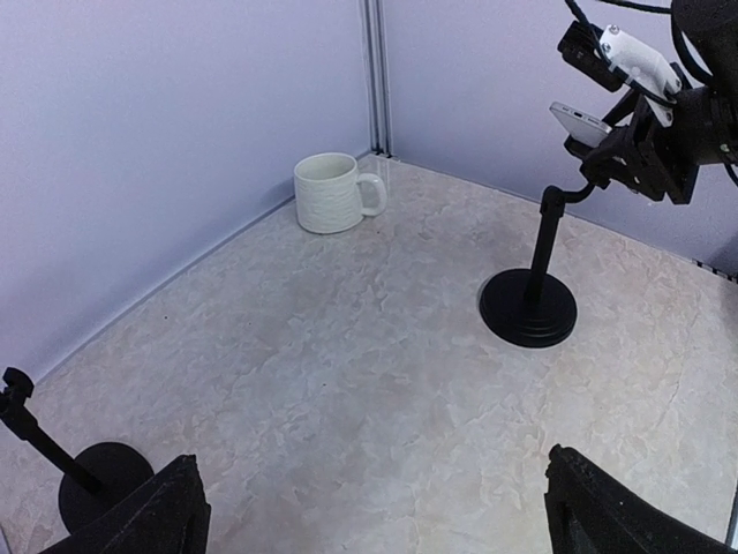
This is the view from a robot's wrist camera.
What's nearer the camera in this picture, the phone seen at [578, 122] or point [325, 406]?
The phone seen at [578, 122]
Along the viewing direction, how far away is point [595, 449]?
0.302 m
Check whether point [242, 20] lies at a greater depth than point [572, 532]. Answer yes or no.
Yes
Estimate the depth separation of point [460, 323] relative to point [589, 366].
0.062 m
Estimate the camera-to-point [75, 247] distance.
0.417 m
